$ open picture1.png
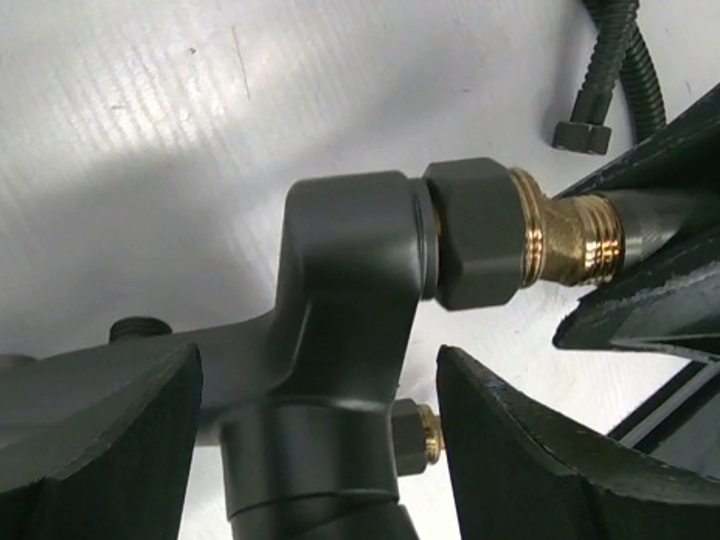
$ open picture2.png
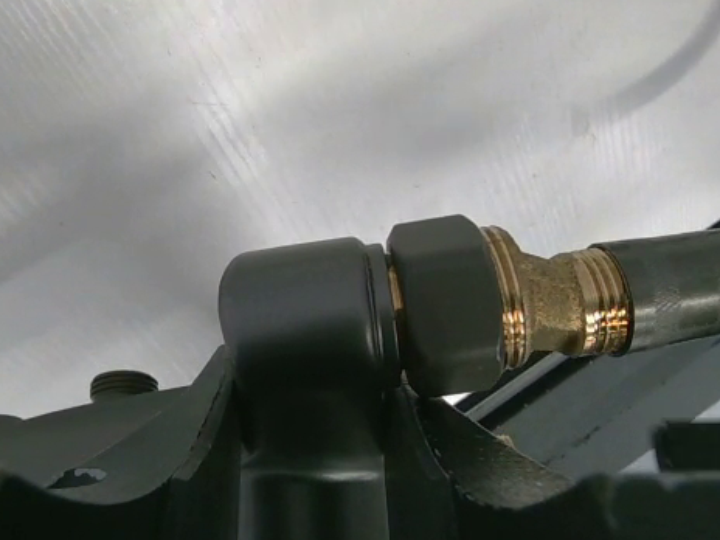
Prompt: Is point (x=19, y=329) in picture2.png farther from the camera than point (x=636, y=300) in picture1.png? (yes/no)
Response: Yes.

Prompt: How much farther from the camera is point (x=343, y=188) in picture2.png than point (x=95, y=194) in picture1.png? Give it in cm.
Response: 4.6 centimetres.

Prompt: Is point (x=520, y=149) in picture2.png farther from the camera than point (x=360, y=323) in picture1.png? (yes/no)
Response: Yes.

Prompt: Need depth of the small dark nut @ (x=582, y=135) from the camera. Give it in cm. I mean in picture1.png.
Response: 28.2 centimetres.

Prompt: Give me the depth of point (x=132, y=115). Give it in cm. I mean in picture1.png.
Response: 19.7 centimetres.

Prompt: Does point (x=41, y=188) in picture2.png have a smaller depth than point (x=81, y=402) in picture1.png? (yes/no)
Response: No.

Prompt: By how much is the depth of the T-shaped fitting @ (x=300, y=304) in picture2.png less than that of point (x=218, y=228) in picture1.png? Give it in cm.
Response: 10.6 centimetres.

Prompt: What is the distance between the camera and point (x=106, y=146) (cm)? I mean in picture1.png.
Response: 19.5 centimetres.

